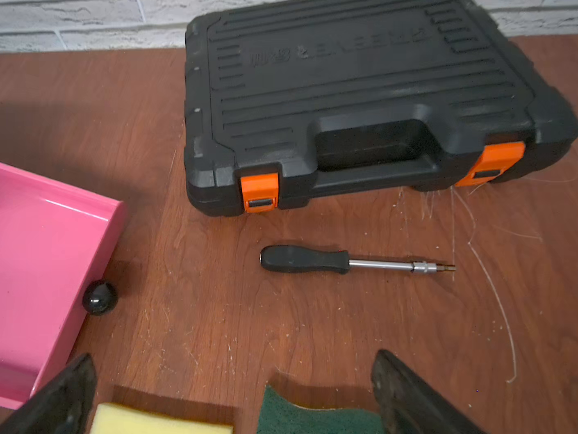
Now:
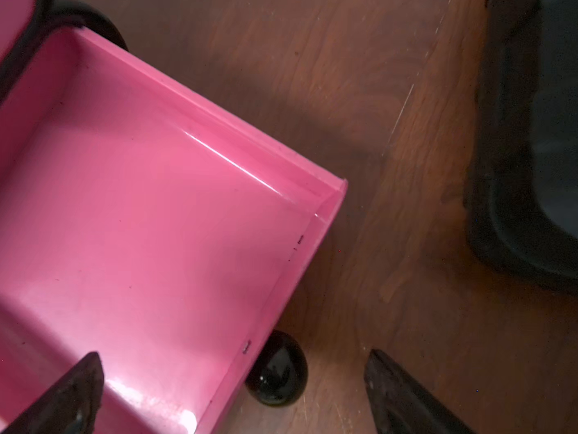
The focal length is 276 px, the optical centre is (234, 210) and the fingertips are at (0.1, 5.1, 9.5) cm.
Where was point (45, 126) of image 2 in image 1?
out of view
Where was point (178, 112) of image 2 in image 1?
[31, 187]
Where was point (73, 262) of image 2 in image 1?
out of view
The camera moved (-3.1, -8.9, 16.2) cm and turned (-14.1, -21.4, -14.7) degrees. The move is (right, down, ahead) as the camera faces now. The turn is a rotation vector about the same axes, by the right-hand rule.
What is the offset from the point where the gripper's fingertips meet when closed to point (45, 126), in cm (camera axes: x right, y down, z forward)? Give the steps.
In image 1: out of view, so can't triangulate
Estimated depth ≈ 18.5 cm
Right of the camera ≈ -12.7 cm
Down from the camera ≈ -5.2 cm
Offset = (right, down, depth) - fingertips = (-12.7, -5.2, 18.5) - (0.1, 5.1, 9.5) = (-12.8, -10.3, 9.0) cm
Would closing now pinch that exact spot? no
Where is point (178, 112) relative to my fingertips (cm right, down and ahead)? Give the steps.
In image 1: (31, 187)
Lens distortion: small, but non-square pixels can throw off triangulation
Estimated depth ≈ 16.8 cm
Right of the camera ≈ -3.4 cm
Down from the camera ≈ -5.6 cm
Offset = (right, down, depth) - fingertips = (-3.4, -5.6, 16.8) - (0.1, 5.1, 9.5) = (-3.5, -10.7, 7.3) cm
Would closing now pinch that exact spot? no
